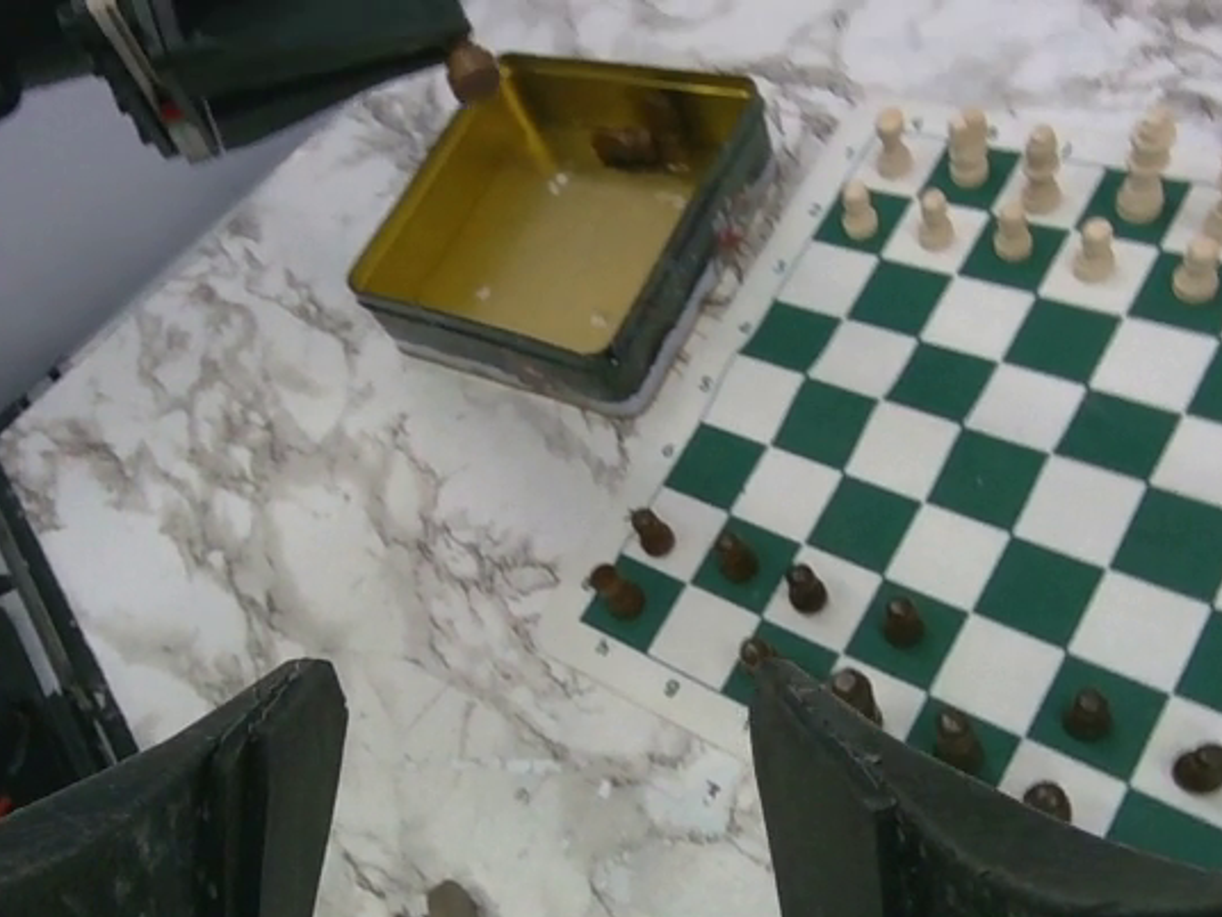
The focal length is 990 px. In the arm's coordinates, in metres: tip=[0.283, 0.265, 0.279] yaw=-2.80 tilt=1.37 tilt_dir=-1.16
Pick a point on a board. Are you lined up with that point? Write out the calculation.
Board: pixel (1186, 502)
Going straight down, the gripper lands at: (803, 914)
Gap right in the picture ~ 0.162 m
Gap up in the picture ~ 0.139 m
Picture right, in the arm's axes = (cos(yaw), sin(yaw)) = (cos(-2.80), sin(-2.80)) = (-0.942, -0.335)
Picture up, in the arm's axes = (-sin(yaw), cos(yaw)) = (0.335, -0.942)
Move = gap right * picture right + gap up * picture up = 0.162 * (-0.942, -0.335) + 0.139 * (0.335, -0.942) = (-0.106, -0.185) m
Goal = tip + move = (0.283, 0.265) + (-0.106, -0.185) = (0.177, 0.080) m
Length of the move = sqrt((-0.106)**2 + (-0.185)**2) = 0.213 m
Lined up (within 0.02 m)? 0.213 >= 0.02, so no
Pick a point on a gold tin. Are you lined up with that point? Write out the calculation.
Gold tin: pixel (534, 263)
Going straight down, the gripper lands at: (803, 914)
Gap right in the picture ~ -0.107 m
Gap up in the picture ~ 0.346 m
Picture right, in the arm's axes = (cos(yaw), sin(yaw)) = (cos(-2.80), sin(-2.80)) = (-0.942, -0.335)
Picture up, in the arm's axes = (-sin(yaw), cos(yaw)) = (0.335, -0.942)
Move = gap right * picture right + gap up * picture up = -0.107 * (-0.942, -0.335) + 0.346 * (0.335, -0.942) = (0.217, -0.290) m
Goal = tip + move = (0.283, 0.265) + (0.217, -0.290) = (0.500, -0.025) m
Length of the move = sqrt(0.217**2 + (-0.290)**2) = 0.362 m
Lined up (within 0.02 m)? 0.362 >= 0.02, so no
